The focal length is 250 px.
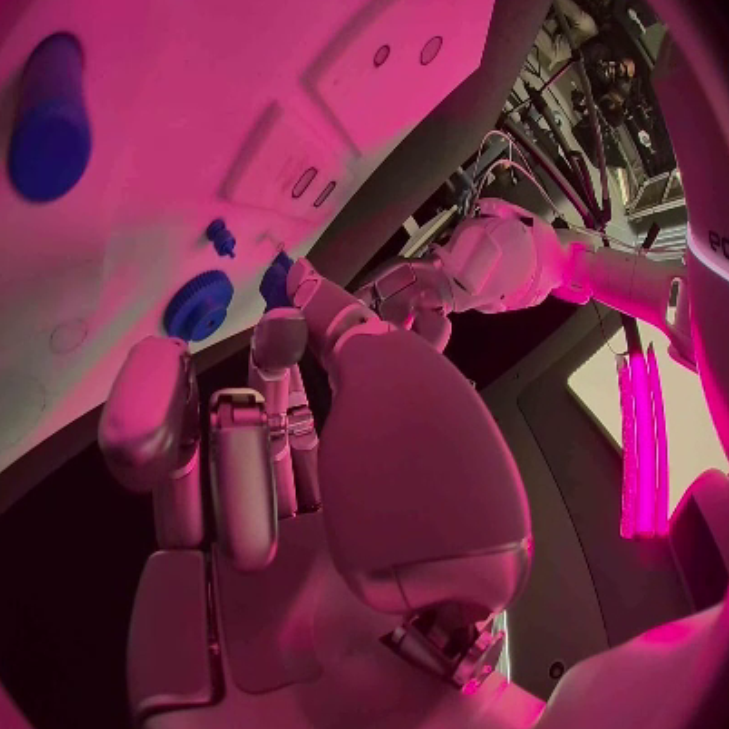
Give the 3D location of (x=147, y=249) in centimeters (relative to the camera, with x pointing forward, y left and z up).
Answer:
(8.7, 10.8, 4.8)

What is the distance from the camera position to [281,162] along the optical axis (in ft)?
0.38

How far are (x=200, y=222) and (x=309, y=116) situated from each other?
7.8 centimetres

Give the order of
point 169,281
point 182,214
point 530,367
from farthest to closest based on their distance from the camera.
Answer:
point 530,367, point 169,281, point 182,214

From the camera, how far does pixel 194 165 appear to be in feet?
0.26

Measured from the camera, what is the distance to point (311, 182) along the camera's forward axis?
155 millimetres

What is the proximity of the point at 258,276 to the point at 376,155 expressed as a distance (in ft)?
0.49

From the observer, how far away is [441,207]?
1.43m

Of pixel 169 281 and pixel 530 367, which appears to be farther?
pixel 530 367

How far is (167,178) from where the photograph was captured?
0.233 ft

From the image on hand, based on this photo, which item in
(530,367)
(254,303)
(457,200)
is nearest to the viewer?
(254,303)

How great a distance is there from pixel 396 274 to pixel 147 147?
0.20 meters

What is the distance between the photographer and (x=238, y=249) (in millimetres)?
160

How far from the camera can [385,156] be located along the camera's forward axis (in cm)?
21.8

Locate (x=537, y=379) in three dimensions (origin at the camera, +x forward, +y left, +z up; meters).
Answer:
(2.357, -1.918, -0.129)

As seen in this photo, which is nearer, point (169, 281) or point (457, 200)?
point (169, 281)

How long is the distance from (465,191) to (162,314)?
4.668ft

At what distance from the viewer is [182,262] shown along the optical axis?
11.7 centimetres

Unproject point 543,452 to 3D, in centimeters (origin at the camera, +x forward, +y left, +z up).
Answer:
(166.6, -146.1, -55.6)

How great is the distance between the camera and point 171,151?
6.3 cm

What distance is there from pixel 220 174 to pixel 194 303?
79 mm

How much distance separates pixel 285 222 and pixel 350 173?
6.8 centimetres
